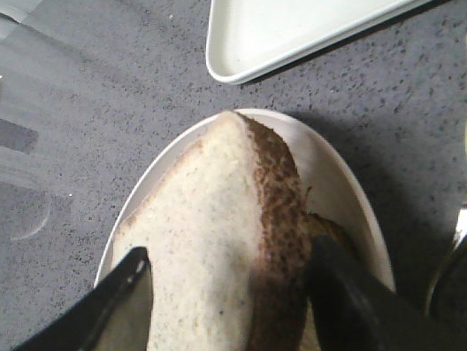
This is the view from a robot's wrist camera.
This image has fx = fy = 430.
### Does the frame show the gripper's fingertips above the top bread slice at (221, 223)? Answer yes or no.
no

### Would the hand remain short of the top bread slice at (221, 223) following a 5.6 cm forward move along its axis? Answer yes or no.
no

